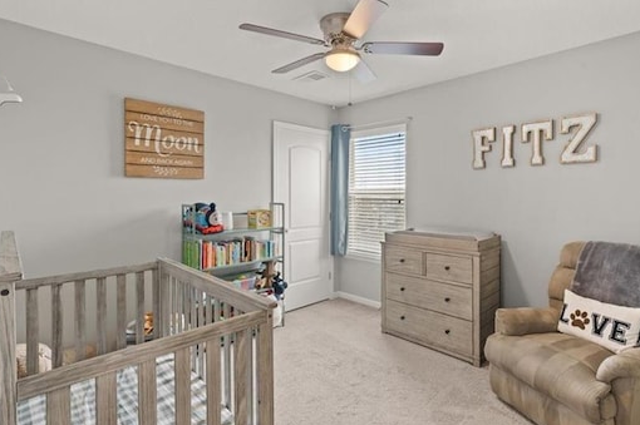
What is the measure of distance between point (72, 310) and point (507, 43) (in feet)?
12.2

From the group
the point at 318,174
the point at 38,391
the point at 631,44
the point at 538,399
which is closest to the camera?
the point at 38,391

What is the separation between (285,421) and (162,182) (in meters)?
2.14

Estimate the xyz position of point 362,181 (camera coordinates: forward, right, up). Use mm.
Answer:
(4544, 516, 379)

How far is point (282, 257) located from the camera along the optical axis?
4011mm

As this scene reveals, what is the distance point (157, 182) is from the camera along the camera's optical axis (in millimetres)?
3328

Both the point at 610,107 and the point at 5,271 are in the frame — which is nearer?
the point at 5,271

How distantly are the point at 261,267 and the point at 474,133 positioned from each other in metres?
2.46

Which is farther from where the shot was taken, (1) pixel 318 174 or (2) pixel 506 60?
(1) pixel 318 174

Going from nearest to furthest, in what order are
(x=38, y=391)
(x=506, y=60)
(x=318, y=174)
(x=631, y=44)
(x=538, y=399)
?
(x=38, y=391) → (x=538, y=399) → (x=631, y=44) → (x=506, y=60) → (x=318, y=174)

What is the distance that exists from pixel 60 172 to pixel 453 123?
10.6 ft

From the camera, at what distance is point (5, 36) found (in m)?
2.57

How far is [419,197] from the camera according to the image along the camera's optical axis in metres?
3.93

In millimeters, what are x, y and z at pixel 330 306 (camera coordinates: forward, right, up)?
(4509, 140, -1088)

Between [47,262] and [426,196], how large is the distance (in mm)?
3190

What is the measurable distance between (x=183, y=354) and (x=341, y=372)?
5.98 ft

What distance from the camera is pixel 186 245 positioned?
3416mm

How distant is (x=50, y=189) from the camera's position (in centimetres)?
279

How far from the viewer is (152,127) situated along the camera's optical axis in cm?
325

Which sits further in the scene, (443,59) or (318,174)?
(318,174)

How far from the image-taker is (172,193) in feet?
11.2

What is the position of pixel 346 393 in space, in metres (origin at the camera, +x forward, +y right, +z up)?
(2.57, 0.19, -1.19)

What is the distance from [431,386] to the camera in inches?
103
